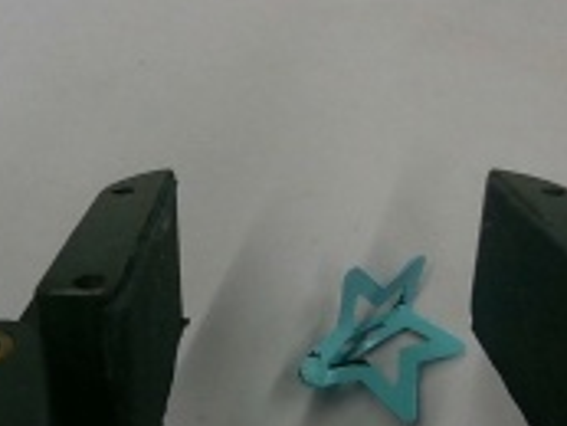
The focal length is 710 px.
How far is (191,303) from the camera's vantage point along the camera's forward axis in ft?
0.39

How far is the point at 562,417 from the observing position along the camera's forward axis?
3.04 inches

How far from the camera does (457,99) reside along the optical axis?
142 mm

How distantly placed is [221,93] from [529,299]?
7.5 centimetres

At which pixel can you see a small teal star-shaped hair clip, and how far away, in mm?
[381, 345], 116 mm

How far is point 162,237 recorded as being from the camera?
8.8 centimetres

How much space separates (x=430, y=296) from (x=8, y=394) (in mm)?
79

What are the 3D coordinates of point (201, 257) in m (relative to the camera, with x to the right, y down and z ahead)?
(-0.014, 0.008, 0.121)

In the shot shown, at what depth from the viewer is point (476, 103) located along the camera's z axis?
14.2cm

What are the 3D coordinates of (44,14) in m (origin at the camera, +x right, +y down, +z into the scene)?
(-0.047, -0.039, 0.142)

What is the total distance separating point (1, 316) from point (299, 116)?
6.4 centimetres

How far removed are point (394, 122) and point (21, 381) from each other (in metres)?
0.09

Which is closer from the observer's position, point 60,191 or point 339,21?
point 60,191

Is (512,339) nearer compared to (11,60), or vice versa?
(512,339)

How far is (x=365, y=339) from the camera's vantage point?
4.56 inches

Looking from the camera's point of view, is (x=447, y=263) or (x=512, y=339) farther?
(x=447, y=263)

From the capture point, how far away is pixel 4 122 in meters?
0.13

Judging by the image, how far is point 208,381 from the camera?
11.2 centimetres
